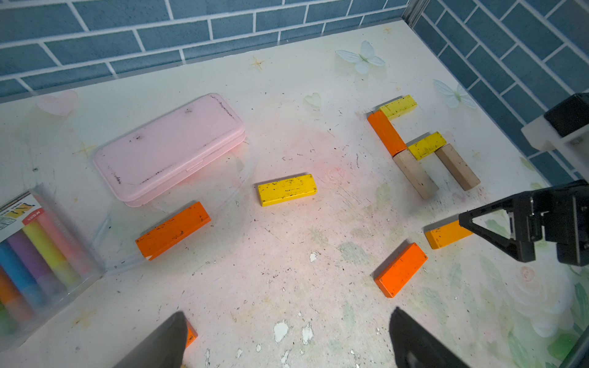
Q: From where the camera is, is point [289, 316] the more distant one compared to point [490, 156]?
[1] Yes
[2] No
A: 2
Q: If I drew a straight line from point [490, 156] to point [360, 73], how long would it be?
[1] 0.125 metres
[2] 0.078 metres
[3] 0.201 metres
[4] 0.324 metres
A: 4
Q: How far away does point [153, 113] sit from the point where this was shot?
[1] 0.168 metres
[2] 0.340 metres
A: 2
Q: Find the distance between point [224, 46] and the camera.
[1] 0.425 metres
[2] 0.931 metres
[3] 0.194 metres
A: 1
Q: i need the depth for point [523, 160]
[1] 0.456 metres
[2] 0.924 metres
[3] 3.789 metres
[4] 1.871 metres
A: 1
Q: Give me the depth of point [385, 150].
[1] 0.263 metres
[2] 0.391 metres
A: 2
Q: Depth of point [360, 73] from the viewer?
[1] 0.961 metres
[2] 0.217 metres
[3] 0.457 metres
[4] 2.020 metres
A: 3
